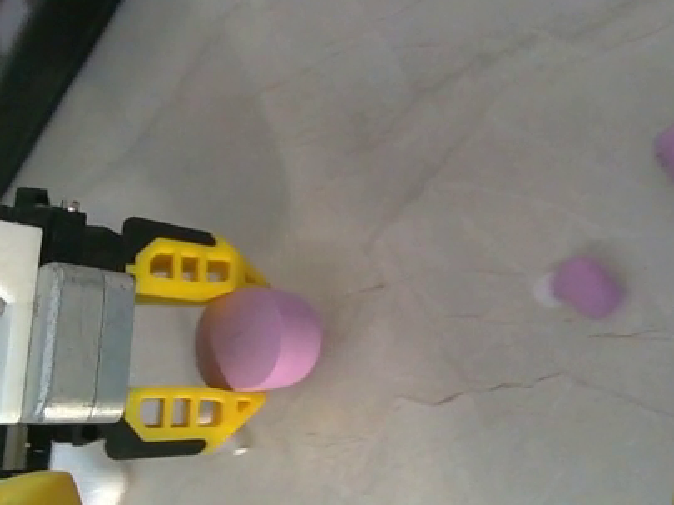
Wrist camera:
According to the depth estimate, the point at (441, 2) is 267 mm from the camera.
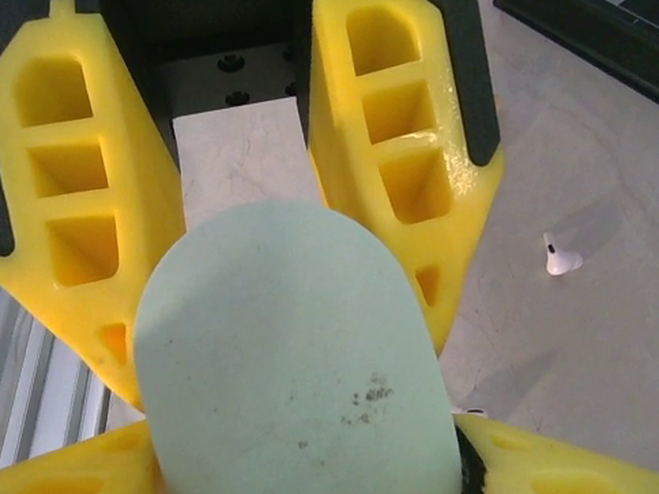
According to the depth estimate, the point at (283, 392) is 68 mm from the camera.
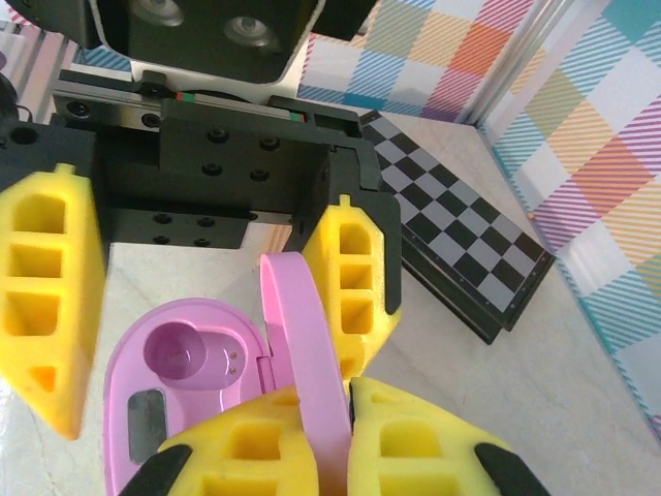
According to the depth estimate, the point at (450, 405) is 438 mm from the camera.
